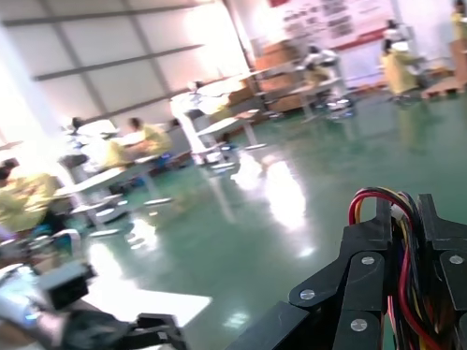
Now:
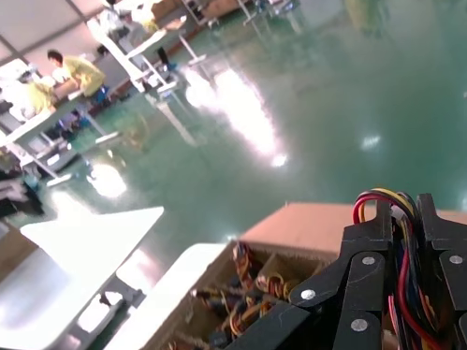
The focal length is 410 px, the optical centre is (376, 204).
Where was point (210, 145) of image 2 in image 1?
[246, 225]
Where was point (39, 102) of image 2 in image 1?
[112, 160]
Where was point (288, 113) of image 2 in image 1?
[330, 213]
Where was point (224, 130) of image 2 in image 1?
[262, 213]
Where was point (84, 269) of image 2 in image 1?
hidden
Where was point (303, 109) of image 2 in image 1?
[345, 212]
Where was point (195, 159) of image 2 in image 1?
[234, 239]
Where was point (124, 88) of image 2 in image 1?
[184, 158]
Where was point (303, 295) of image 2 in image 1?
on the gripper
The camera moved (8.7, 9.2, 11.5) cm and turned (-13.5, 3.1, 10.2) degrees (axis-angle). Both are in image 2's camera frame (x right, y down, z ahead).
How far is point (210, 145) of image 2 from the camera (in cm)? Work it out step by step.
Same point in image 1: (246, 225)
Lens distortion: small
With the camera's turn undone = (246, 225) rotated by (13.5, -3.1, -10.2) degrees = (217, 153)
Parallax in y = 153 - 145 = 8 px, too small to triangulate
Estimated depth ≈ 379.9 cm
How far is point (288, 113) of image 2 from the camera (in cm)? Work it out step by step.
Same point in image 1: (330, 213)
Lens distortion: small
With the camera's turn undone = (330, 213) rotated by (13.5, -3.1, -10.2) degrees = (300, 126)
Parallax in y = 126 - 113 = 13 px
Pixels from centre = 126 - 204 = -78 px
Depth = (focal length · move down - pixels from centre · move ahead) / parallax = (410 · 9.2 - (-78) · 11.5) / 13 = (3772 - (-897)) / 13 = 4669 / 13 = 359.2 cm
